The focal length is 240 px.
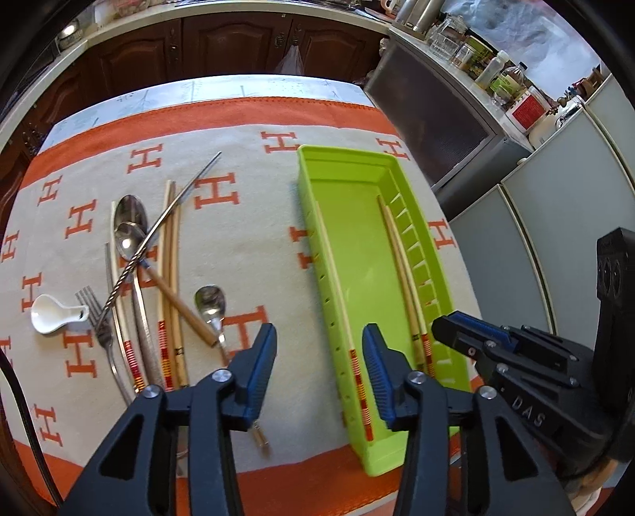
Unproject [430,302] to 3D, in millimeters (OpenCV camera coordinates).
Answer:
(114, 33, 224)

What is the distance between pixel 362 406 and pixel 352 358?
37 millimetres

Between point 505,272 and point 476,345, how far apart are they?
20.03 inches

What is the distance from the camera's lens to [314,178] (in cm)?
26.0

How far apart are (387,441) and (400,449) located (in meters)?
0.022

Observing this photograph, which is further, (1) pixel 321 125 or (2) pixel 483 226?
(2) pixel 483 226

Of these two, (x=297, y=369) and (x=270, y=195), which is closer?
(x=297, y=369)

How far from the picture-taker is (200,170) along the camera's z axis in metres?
0.226

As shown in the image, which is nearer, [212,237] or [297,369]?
[297,369]

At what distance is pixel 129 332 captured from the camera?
0.162 m

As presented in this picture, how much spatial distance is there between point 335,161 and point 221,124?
0.547ft

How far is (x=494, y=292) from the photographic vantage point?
50.7 cm

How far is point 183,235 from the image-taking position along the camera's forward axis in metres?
0.205

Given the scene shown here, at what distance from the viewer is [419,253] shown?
235mm

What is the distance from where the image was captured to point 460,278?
0.275 metres

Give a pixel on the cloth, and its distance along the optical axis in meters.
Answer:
(254, 237), 0.223 meters

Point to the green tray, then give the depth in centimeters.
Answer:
(383, 456), 15.4 centimeters

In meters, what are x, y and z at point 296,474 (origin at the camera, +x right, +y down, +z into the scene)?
(-0.017, 0.177, 0.156)

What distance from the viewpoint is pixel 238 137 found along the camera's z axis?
0.264 m
